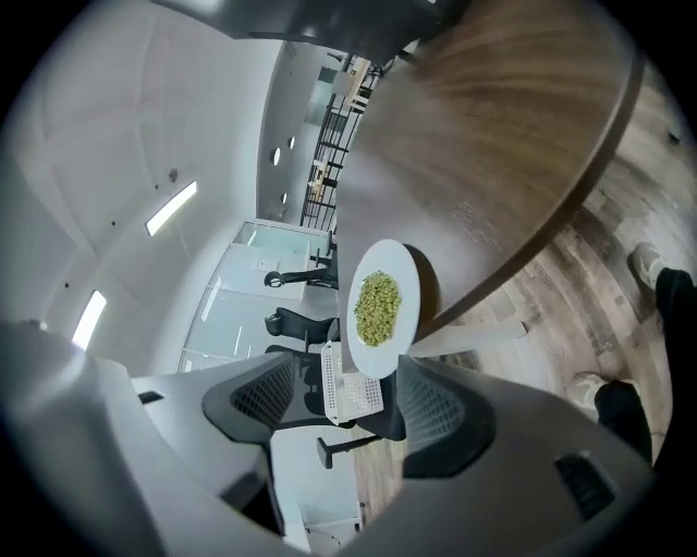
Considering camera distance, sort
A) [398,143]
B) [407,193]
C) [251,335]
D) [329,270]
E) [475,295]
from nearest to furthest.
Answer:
1. [475,295]
2. [407,193]
3. [398,143]
4. [329,270]
5. [251,335]

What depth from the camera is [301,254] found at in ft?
11.532

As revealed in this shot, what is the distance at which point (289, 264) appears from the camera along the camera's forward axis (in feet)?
10.534

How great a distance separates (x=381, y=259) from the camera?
0.628 feet

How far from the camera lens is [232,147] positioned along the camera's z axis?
2374 millimetres

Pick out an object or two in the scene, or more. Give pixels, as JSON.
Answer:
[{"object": "plate", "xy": [370, 360]}]

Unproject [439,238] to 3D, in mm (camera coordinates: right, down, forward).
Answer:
(77, -32, 128)

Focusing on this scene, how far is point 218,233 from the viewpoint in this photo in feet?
10.142

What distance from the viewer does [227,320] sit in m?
2.144

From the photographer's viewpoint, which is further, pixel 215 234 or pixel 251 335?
pixel 215 234

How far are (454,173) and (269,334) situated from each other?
266.5cm

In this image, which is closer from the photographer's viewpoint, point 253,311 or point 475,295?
point 475,295

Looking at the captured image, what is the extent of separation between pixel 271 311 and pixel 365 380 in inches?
89.38

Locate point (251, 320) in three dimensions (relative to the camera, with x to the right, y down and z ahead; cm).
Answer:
(-151.3, 68.4, 228.3)

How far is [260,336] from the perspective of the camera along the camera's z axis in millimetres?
2186

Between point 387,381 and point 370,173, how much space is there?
0.754 metres

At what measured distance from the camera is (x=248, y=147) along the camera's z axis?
2.483m

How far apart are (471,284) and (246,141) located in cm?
409.0
